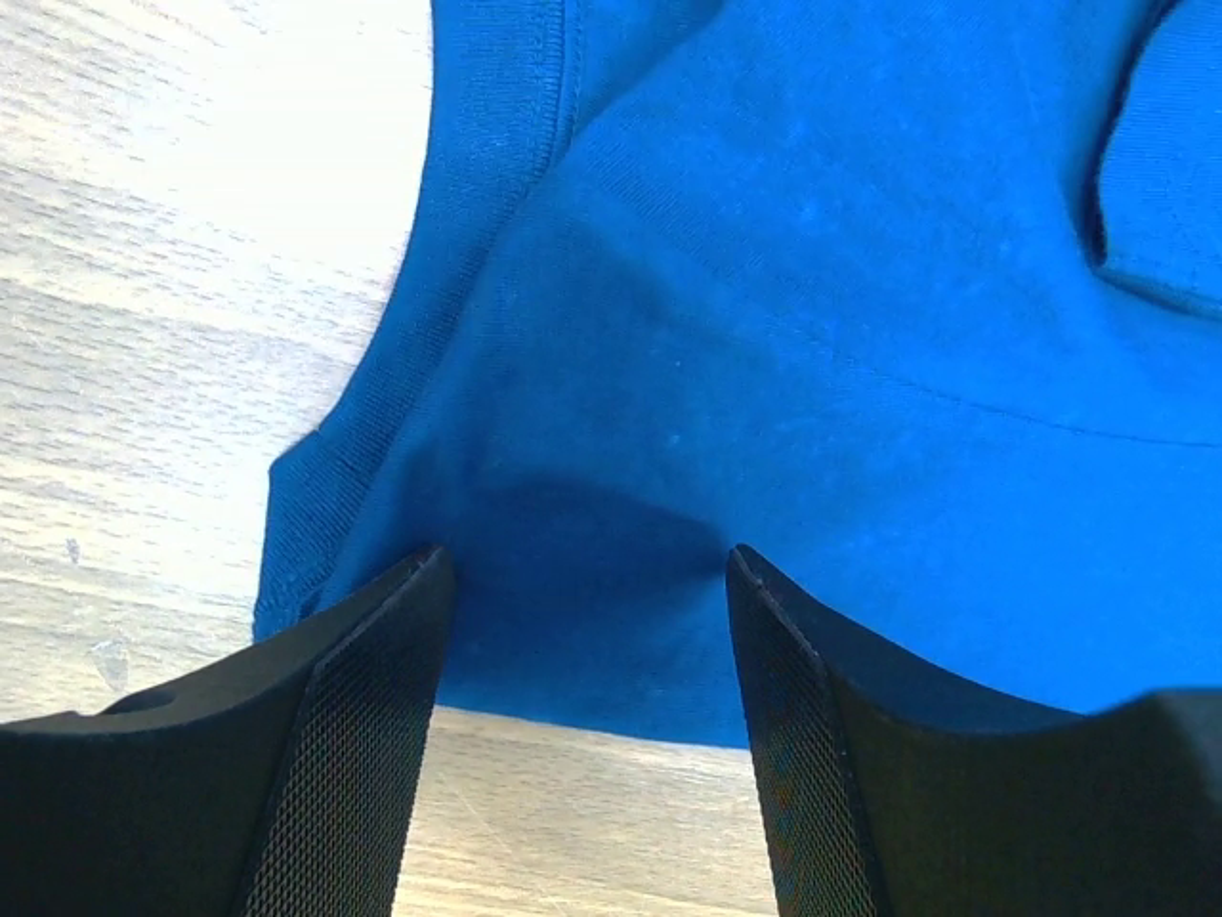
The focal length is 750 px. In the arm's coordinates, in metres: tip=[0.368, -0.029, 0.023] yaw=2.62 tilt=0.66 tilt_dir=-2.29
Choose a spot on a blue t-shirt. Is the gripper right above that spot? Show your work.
Blue t-shirt: at (842, 287)
Going straight down, the gripper lands at: (583, 559)
Offset right in the picture ~ 0.050 m
Offset up in the picture ~ 0.054 m
Picture right, in the arm's axes = (cos(yaw), sin(yaw)) = (cos(2.62), sin(2.62)) = (-0.867, 0.498)
Picture up, in the arm's axes = (-sin(yaw), cos(yaw)) = (-0.498, -0.867)
Move = offset right * picture right + offset up * picture up = 0.050 * (-0.867, 0.498) + 0.054 * (-0.498, -0.867) = (-0.070, -0.022) m
Goal = tip + move = (0.368, -0.029) + (-0.070, -0.022) = (0.298, -0.051) m
Length of the move = sqrt((-0.070)**2 + (-0.022)**2) = 0.073 m
Lined up (within 0.02 m)? 0.073 >= 0.02, so no
